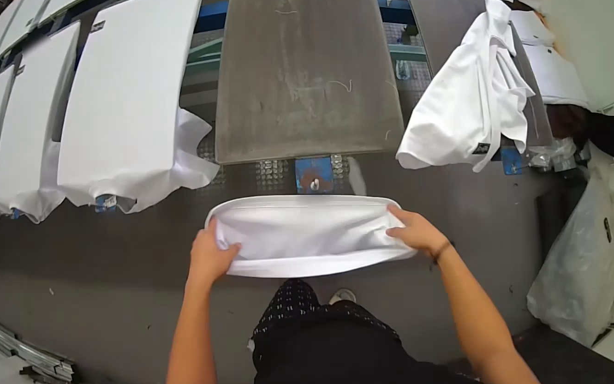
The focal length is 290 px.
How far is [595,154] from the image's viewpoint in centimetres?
124.1

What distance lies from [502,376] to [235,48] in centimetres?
78.8

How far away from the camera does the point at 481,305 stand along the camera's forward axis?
0.355m

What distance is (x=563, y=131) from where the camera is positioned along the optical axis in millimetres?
1342

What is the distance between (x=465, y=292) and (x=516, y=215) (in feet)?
4.844

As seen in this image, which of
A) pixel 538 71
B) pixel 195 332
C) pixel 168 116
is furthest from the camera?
pixel 538 71

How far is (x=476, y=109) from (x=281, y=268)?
0.570m

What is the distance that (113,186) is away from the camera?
1.909 ft

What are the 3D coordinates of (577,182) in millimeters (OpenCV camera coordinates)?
(1713, -54, 1196)

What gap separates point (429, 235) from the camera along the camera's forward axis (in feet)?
1.539

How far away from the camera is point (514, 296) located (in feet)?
4.414

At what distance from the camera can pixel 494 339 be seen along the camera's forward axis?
0.303m

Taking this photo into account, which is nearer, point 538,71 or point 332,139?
point 332,139

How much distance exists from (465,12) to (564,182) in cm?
147.0

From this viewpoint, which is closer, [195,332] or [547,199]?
[195,332]

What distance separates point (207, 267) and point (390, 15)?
1313 mm

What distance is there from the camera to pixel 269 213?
1.863ft

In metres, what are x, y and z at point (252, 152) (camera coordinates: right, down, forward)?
(-0.113, -0.079, 0.571)

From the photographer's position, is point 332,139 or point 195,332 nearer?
point 195,332

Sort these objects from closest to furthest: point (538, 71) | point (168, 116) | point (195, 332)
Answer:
point (195, 332) < point (168, 116) < point (538, 71)

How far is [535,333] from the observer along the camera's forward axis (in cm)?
112.7

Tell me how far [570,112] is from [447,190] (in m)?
1.124

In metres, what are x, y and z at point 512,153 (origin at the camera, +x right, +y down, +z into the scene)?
(0.518, -0.100, 0.581)
